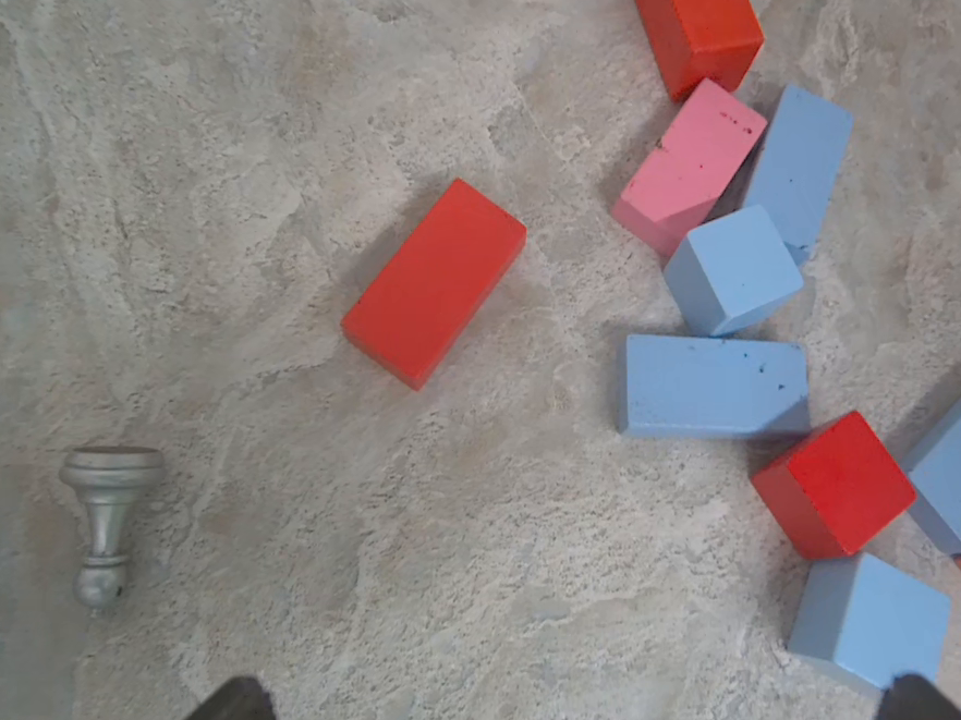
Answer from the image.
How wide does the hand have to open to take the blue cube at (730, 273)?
0.038 m.
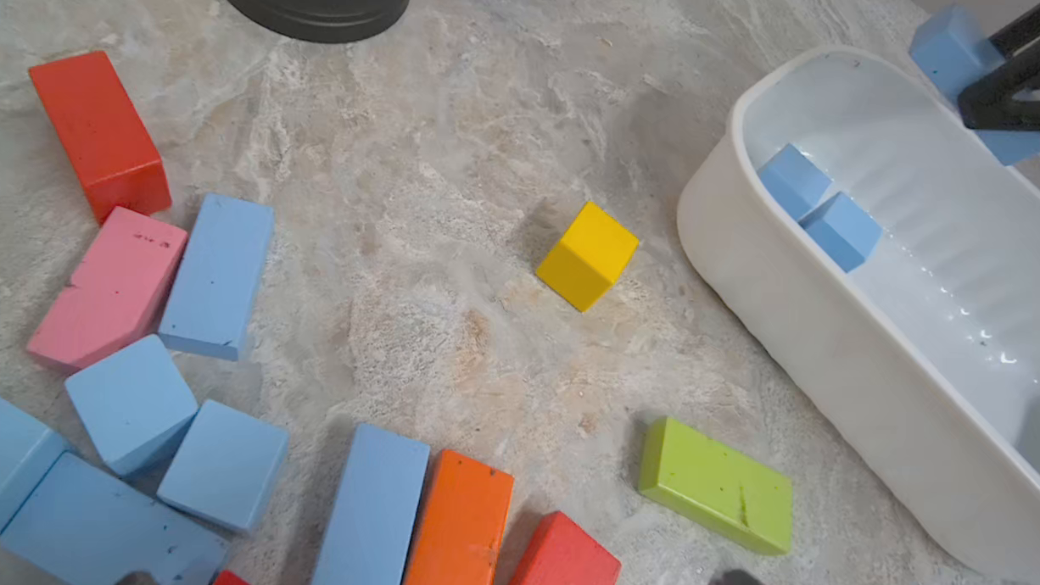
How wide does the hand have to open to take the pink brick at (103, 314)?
0.032 m.
